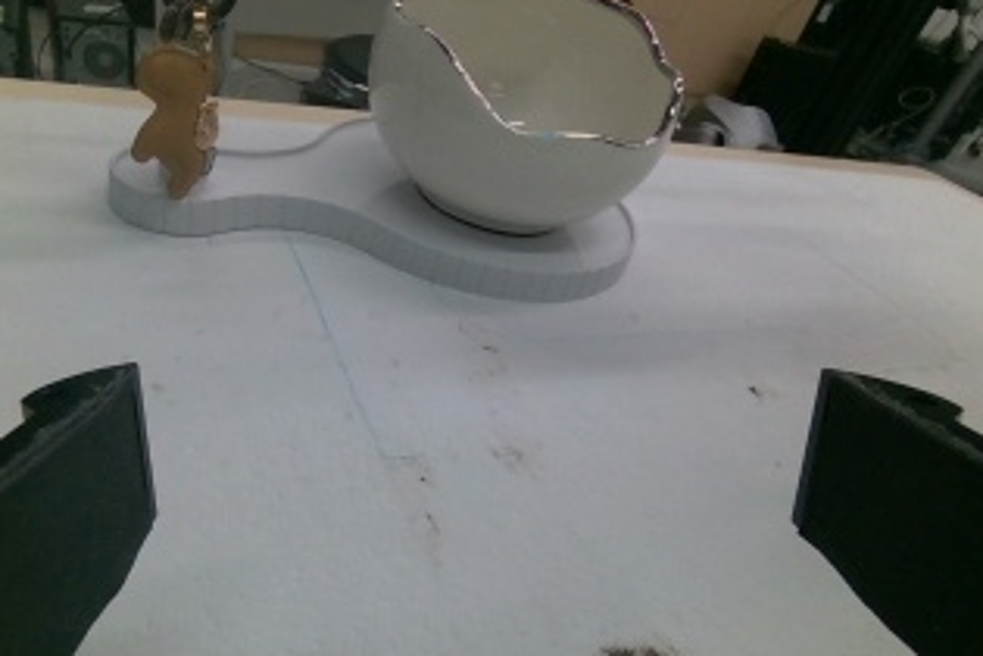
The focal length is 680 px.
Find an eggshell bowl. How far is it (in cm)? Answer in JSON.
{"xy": [522, 76], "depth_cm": 34.3}
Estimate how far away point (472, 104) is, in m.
0.247
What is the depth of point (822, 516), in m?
0.086
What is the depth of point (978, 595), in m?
0.065
